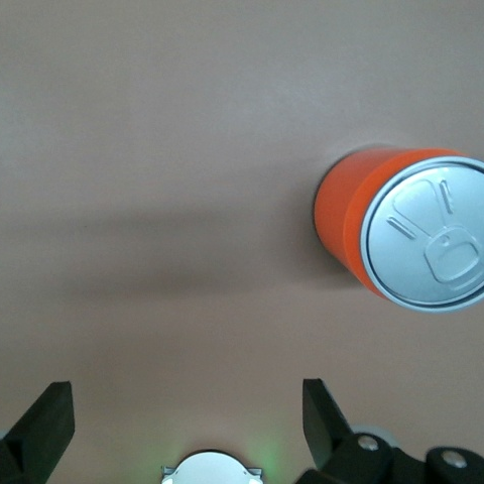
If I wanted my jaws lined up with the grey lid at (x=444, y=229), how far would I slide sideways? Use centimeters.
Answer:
Roughly 25.0 centimeters right.
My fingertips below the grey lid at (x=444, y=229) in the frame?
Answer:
Yes.
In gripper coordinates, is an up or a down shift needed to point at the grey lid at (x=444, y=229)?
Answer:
Shift up.
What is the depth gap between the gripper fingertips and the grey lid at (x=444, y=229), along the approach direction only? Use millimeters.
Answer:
It's 240 millimeters.
